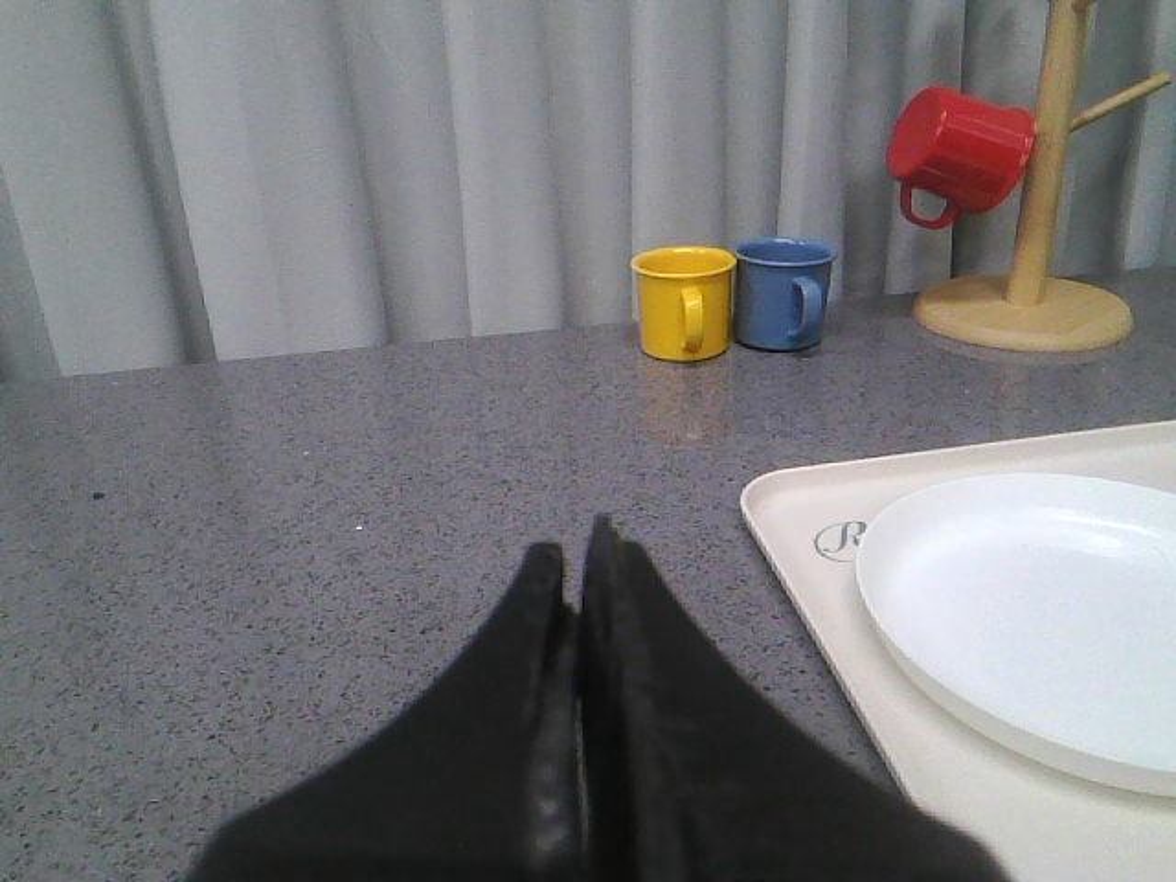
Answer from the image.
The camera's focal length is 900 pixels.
The breadth of the yellow mug is about 6.5 cm.
